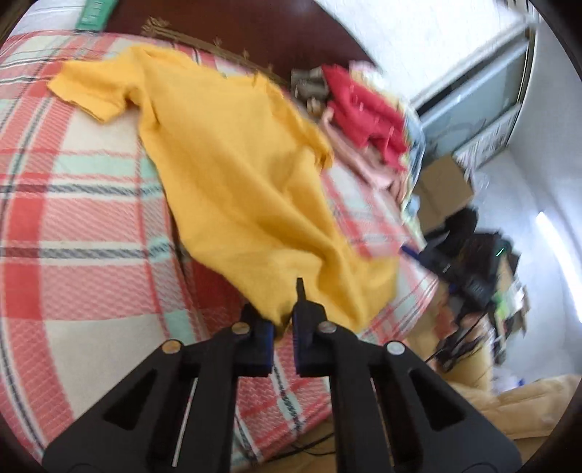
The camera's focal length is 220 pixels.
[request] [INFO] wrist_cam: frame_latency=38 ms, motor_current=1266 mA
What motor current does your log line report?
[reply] The log line reports a motor current of 1266 mA.
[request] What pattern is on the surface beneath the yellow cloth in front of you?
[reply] A red, white and pale green plaid
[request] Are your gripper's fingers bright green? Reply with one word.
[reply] No
[request] How far away does the surface at x=415, y=138 sit from the point where this was shot? Tell me briefly.
[reply] Roughly 53.9 centimeters.
[request] Given the cardboard box at pixel x=441, y=186 and the yellow T-shirt at pixel x=235, y=175, return the one farther from the camera. Tell me briefly.
[reply] The cardboard box, I'd say.
[request] How far apart are the yellow T-shirt at pixel x=235, y=175 and the cardboard box at pixel x=441, y=186 in real space, point to point? Answer in a sentence.
[reply] My estimate is 141.7 centimeters.
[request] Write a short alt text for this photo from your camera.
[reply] A black robot gripper reaches toward a yellow garment spread on a bed with a checked cover.
